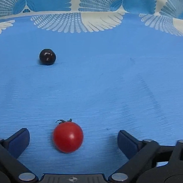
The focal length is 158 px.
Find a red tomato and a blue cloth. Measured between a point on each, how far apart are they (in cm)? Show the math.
Red tomato: pixel (68, 137), depth ≈ 14.2 cm
Blue cloth: pixel (138, 90), depth ≈ 20.8 cm
Difference in the image plane ≈ 10.6 cm
Depth difference = 20.8 - 14.2 = 6.6 cm
Total distance = sqrt(difference in the image plane^2 + depth difference^2) = sqrt(10.6^2 + 6.6^2) = 12.5 cm
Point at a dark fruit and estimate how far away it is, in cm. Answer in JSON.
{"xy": [47, 57], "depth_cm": 24.1}
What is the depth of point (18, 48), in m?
0.289
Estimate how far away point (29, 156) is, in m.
0.147
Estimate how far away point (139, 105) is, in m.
0.189
